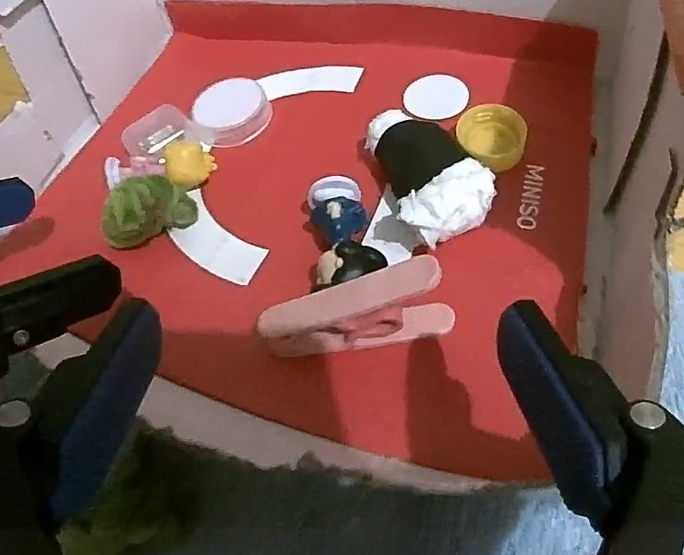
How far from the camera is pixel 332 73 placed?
26.2 centimetres

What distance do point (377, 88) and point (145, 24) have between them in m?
0.16

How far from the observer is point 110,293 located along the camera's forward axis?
0.482 ft

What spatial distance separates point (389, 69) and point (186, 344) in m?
0.17

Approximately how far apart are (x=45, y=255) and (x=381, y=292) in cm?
16.4

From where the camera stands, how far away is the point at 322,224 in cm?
19.2

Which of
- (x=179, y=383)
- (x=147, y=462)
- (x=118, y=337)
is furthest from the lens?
(x=179, y=383)

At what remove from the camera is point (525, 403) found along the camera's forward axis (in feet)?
0.34

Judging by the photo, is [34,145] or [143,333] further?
[34,145]

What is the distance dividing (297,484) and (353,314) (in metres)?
0.06

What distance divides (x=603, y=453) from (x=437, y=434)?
86 mm

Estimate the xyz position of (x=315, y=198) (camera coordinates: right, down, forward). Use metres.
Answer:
(-0.010, -0.030, 0.199)

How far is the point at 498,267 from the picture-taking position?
18.6cm

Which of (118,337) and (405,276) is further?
(405,276)

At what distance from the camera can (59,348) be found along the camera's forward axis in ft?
0.57

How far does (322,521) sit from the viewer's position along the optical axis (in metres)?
0.15

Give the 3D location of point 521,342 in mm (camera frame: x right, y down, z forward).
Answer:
(37, 15, 105)

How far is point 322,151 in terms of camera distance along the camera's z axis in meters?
0.23

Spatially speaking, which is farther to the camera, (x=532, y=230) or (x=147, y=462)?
(x=532, y=230)

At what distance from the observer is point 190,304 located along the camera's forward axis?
0.642 feet

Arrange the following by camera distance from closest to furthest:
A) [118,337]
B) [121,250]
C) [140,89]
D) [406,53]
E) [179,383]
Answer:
[118,337] → [179,383] → [121,250] → [406,53] → [140,89]

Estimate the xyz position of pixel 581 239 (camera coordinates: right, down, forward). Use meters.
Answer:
(0.091, -0.011, 0.185)

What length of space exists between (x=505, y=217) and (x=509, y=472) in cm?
9.9
